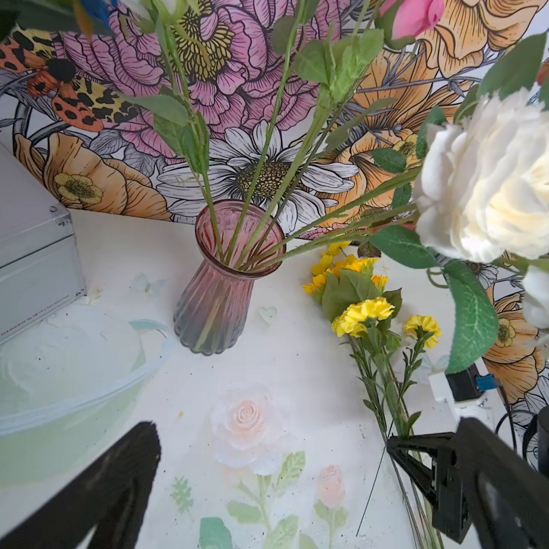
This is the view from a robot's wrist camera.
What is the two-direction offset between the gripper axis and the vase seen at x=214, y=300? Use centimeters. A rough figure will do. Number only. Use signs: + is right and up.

-11, -11

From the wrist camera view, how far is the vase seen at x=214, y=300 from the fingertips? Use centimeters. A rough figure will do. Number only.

29

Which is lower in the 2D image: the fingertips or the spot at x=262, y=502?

the spot at x=262, y=502

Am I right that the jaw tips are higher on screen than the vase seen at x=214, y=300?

no

